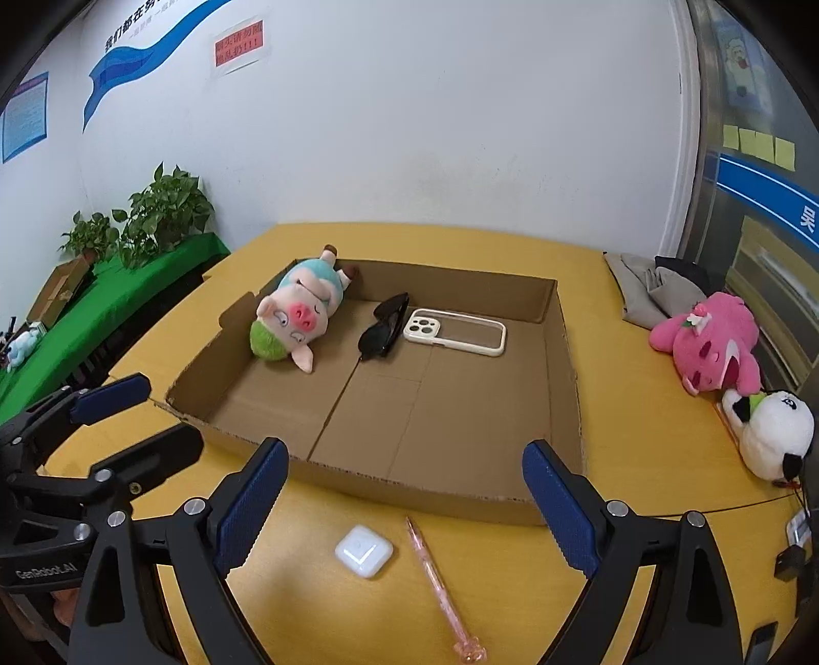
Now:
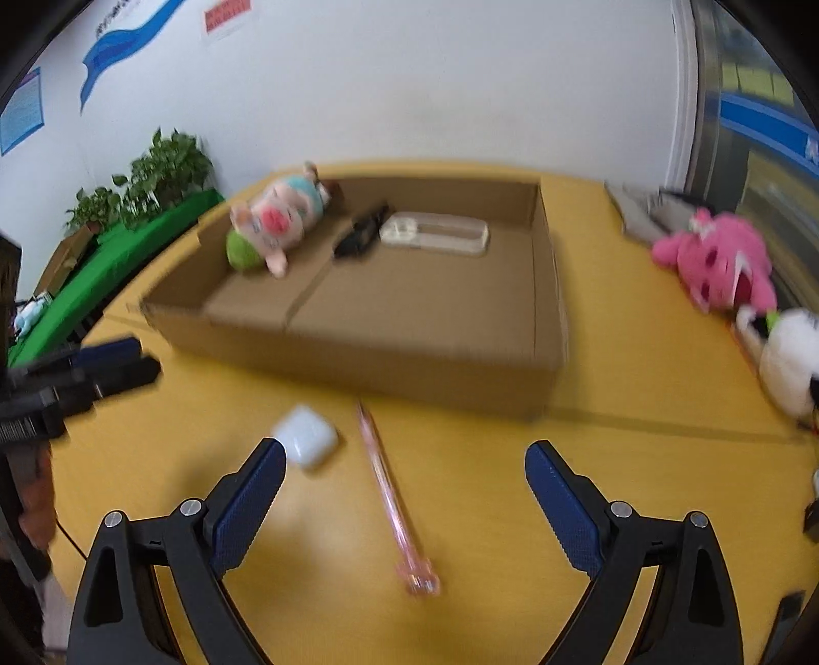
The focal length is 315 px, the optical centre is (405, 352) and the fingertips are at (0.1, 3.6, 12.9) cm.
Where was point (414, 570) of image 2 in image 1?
[465, 645]
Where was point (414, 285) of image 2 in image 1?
[442, 393]
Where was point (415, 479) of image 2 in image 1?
[459, 578]
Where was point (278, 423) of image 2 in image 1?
[339, 542]
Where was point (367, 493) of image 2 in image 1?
[422, 592]
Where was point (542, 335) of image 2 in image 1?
[560, 446]
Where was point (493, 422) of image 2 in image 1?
[519, 530]
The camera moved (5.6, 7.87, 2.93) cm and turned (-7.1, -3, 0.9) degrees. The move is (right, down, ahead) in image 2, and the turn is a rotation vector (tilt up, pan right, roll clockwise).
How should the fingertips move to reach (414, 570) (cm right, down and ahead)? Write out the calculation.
Match in image 1: (465, 645)
Lens distortion: too large to triangulate
Estimated depth ~ 15.8 cm
Right of the camera ~ 0.5 cm
Down from the camera ~ 13.3 cm
From the fingertips = (right, down, depth) - fingertips = (0.5, 13.3, 15.8) - (0.1, 3.6, 12.9) = (0.4, 9.7, 2.9) cm
Between the fingers? no
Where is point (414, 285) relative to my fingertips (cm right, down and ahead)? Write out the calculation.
Match in image 1: (442, 393)
Lens distortion: small
Corrected for the turn = (442, 393) rotated by (7.1, 3, -0.9) degrees = (459, 353)
Disparity in y = 353 - 285 = 68 px
Pixels from centre = 353 - 352 = 1 px
Depth = (focal length * move down - pixels from centre * move ahead) / disparity = (315 * 7.87 - 1 * 2.93) / 68 = (2479.05 - 2.93) / 68 = 2476.12 / 68 = 36.4 cm
Right of the camera = (x - centre x) * depth / focal length = (414 - 405) * 36.4 / 315 = 1.0 cm
Down from the camera = (y - centre y) * depth / focal length = (285 - 352) * 36.4 / 315 = -7.7 cm
From the fingertips = (right, down, depth) - fingertips = (1.0, -7.7, 36.4) - (0.1, 3.6, 12.9) = (0.9, -11.3, 23.5) cm
Between the fingers? no
